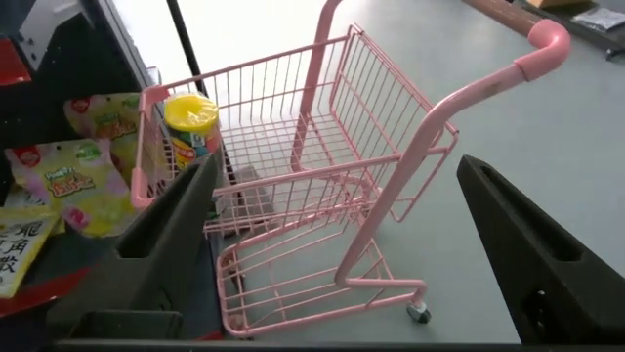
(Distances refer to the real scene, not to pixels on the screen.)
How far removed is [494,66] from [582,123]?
0.628 metres

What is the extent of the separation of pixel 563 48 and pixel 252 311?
3.333 ft

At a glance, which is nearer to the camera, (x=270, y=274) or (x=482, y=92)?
(x=482, y=92)

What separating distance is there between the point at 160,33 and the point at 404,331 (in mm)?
2369

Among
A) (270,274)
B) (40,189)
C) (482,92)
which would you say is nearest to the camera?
(482,92)

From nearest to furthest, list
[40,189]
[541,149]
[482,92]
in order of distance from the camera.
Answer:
[482,92]
[40,189]
[541,149]

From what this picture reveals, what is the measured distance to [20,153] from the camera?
0.553 meters

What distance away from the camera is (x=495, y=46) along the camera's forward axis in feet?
7.277

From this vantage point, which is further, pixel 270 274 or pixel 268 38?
pixel 268 38

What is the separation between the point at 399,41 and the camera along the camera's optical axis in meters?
2.283

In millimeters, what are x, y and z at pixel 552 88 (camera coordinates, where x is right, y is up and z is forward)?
(1404, 519, 1868)

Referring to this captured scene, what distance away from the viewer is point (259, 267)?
1156mm

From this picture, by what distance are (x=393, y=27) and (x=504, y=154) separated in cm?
137.7

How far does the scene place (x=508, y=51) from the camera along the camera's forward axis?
217.6cm

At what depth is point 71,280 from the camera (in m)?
0.615

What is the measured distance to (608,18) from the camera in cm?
216.3

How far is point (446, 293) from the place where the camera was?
43.73 inches

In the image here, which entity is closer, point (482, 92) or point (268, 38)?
point (482, 92)

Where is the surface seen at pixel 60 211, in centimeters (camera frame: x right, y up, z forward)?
(-46.2, -6.2, 59.7)

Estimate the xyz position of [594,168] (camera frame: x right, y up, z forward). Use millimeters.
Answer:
(1295, 43, 1473)

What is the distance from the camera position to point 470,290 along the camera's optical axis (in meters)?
1.115

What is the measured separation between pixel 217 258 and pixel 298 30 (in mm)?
1903

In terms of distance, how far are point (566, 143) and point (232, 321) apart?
1715 millimetres
